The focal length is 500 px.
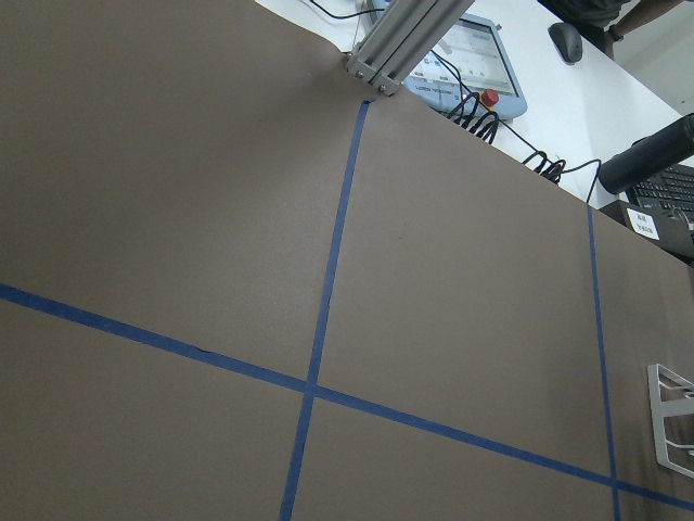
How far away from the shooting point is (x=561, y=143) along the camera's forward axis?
1008 millimetres

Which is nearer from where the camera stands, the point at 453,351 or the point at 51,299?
the point at 51,299

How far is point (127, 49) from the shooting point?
457 mm

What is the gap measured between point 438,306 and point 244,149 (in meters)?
0.254

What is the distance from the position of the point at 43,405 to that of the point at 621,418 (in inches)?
24.36

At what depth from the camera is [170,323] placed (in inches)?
15.19

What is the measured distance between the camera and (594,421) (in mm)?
592

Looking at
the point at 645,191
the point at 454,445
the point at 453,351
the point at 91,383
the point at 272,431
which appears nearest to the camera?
the point at 91,383

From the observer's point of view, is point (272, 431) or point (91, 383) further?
point (272, 431)

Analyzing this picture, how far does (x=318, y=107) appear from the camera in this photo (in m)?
0.551

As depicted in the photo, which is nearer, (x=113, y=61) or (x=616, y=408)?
(x=113, y=61)

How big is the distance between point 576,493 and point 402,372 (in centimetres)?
24.3

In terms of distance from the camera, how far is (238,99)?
499mm

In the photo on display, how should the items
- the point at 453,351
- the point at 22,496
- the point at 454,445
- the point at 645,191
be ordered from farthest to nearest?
the point at 645,191, the point at 453,351, the point at 454,445, the point at 22,496

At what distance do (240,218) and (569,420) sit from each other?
16.83 inches

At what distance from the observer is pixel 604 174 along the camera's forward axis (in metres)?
1.025

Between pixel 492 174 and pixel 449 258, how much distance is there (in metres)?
0.172

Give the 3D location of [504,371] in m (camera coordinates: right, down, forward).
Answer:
(0.171, 0.118, 0.548)

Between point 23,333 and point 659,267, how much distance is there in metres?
0.863

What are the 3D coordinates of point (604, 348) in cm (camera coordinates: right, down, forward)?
(33.4, 11.1, 65.4)

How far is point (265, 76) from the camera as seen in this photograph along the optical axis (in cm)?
52.9

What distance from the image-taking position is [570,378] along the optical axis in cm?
59.9

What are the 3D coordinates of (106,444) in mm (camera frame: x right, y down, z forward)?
(-160, 121, 335)
